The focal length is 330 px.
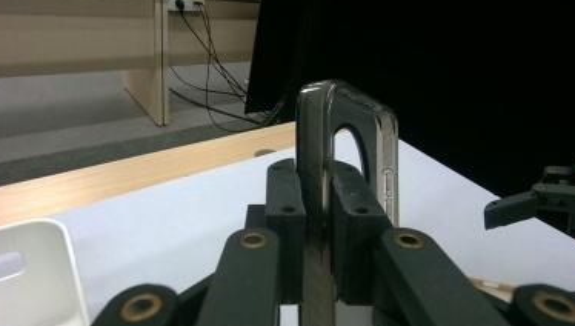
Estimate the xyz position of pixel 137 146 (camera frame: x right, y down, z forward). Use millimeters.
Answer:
(-727, -78, 1603)

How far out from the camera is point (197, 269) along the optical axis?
0.318 m

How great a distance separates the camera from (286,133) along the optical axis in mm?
618

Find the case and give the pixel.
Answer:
(349,157)

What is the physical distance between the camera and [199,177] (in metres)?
0.434

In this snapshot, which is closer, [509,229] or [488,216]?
[488,216]

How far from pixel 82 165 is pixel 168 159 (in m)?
1.172

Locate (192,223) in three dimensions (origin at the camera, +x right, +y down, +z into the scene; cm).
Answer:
(-10.4, 6.7, 36.5)

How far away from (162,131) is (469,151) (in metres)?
1.424

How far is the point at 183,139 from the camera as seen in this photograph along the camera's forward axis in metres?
1.733

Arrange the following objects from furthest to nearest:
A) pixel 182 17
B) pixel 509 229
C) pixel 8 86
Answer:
1. pixel 8 86
2. pixel 182 17
3. pixel 509 229

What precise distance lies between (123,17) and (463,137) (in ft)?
4.610

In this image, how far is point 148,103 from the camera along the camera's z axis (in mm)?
1822

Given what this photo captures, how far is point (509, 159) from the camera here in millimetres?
973

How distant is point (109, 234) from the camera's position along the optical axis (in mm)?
333

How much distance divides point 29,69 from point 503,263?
1.657 metres

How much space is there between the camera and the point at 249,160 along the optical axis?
1.594ft

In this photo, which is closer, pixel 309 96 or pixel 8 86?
pixel 309 96
